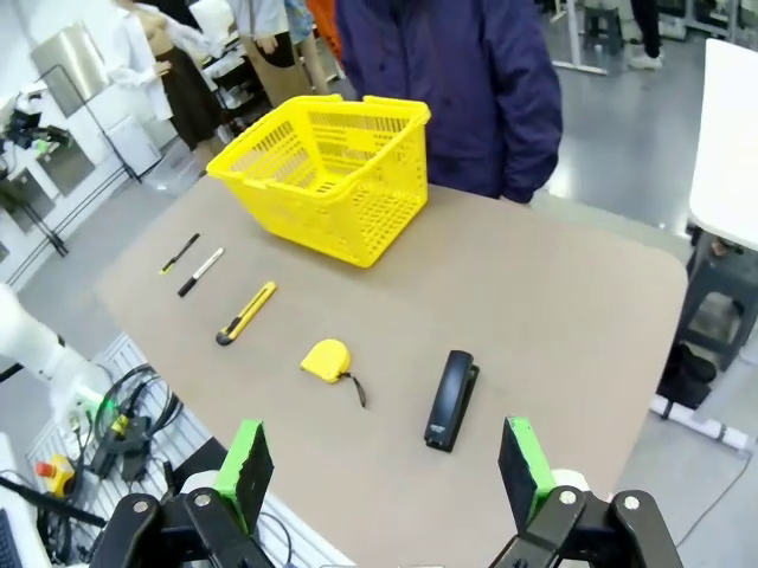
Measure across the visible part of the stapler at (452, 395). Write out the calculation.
True span ≈ 11.8 cm
Edge pixels: (435, 447), (467, 353)
Span in pixels = sqrt((467 - 435)^2 + (447 - 353)^2) = 99 px
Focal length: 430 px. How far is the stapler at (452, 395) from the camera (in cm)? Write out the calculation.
Depth = focal length * true span / span in pixels = 430 * 11.8 / 99 = 51.3 cm
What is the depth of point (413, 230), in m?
0.74
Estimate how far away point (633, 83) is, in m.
2.55
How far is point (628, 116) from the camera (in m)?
2.29
